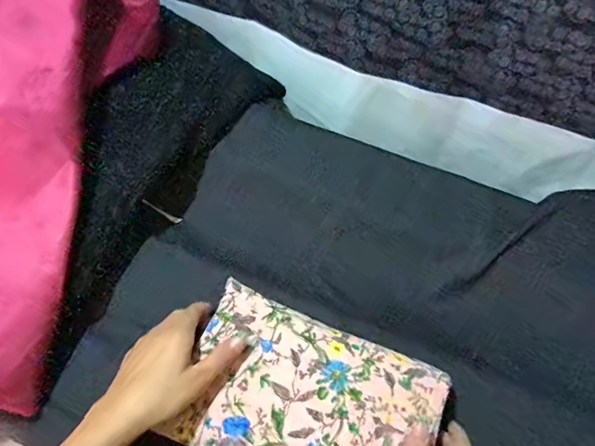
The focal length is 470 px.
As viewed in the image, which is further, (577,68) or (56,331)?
(577,68)

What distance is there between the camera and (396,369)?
0.441 metres

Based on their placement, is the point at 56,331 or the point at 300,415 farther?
the point at 56,331

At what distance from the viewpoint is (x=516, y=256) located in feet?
1.914

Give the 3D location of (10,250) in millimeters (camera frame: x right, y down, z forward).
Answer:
(-274, 27, 432)

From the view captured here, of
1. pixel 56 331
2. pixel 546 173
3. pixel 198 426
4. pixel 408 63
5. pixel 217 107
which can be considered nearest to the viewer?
pixel 198 426

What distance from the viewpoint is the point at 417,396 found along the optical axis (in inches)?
16.94

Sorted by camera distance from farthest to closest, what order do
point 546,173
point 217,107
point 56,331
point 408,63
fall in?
point 546,173 → point 408,63 → point 217,107 → point 56,331

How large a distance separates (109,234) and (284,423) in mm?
265

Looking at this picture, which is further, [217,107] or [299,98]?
[299,98]

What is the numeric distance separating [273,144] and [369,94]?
0.923 feet

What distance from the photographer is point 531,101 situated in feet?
2.345

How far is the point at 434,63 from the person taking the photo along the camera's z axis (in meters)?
0.703

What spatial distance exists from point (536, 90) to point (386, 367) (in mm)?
481

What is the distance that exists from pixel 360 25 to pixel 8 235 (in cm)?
54.3

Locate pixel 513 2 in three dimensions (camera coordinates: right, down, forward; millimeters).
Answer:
(266, -273, 616)

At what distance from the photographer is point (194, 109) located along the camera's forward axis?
1.947ft

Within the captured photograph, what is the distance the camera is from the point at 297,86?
84.0 centimetres

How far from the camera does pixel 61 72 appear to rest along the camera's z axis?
1.601 feet

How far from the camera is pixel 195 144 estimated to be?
1.915ft

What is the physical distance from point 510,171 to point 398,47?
0.960 ft

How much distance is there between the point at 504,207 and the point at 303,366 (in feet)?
1.134

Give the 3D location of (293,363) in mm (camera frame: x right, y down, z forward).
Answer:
(-5, 128, 425)
